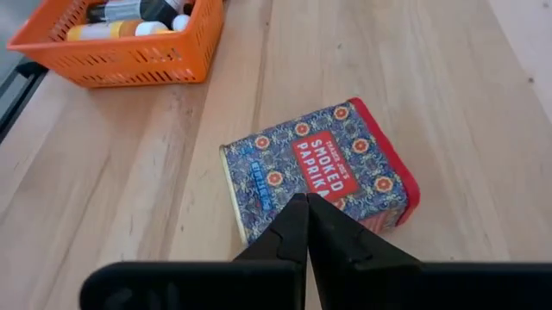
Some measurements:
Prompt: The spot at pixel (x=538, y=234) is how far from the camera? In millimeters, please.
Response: The distance between the lens and the spot at pixel (x=538, y=234) is 142 mm.

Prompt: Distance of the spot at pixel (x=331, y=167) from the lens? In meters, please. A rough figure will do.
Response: The spot at pixel (x=331, y=167) lies at roughly 0.13 m from the camera.

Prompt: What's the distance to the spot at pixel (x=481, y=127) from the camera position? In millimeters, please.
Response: From the lens, the spot at pixel (x=481, y=127) is about 177 mm away.

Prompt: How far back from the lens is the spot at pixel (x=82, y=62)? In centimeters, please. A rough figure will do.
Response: The spot at pixel (x=82, y=62) is at a depth of 22 cm.

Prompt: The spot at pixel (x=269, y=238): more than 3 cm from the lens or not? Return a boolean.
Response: True

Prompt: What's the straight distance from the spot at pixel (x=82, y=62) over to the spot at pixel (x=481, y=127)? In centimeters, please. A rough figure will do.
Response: From the spot at pixel (x=82, y=62) to the spot at pixel (x=481, y=127) it is 29 cm.

